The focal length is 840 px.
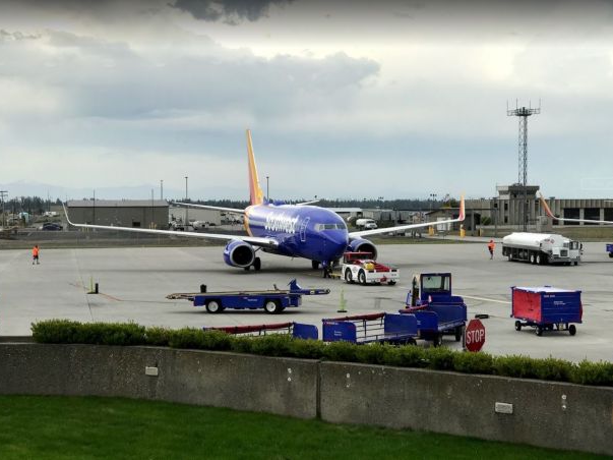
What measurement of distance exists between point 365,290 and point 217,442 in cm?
3554

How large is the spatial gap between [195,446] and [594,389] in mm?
9255

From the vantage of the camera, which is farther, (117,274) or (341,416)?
(117,274)

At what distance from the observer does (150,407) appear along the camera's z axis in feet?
76.8

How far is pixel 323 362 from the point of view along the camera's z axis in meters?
22.6

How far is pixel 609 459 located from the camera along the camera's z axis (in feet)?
60.5

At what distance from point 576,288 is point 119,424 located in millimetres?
39968

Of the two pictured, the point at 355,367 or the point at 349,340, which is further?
the point at 349,340

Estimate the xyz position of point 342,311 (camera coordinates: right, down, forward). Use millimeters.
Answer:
(1837, 4227, 43445)

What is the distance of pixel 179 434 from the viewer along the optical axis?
2077cm

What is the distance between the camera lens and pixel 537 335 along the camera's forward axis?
118 feet

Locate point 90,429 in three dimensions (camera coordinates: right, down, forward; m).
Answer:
(-5.42, 5.02, 21.13)

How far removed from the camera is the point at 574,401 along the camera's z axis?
1929 centimetres

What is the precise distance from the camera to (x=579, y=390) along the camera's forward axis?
19.2m

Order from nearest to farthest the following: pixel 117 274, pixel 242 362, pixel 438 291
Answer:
pixel 242 362
pixel 438 291
pixel 117 274

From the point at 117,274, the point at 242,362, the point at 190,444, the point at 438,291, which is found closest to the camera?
the point at 190,444

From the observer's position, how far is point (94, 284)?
2368 inches

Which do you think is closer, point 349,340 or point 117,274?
point 349,340

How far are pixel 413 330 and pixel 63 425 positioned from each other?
545 inches

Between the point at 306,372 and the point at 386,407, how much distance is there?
244 cm

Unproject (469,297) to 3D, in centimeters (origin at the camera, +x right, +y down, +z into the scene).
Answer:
(985, 409, 5098)

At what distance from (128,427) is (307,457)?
5.14 metres

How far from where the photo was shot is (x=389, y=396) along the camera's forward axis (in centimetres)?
2159
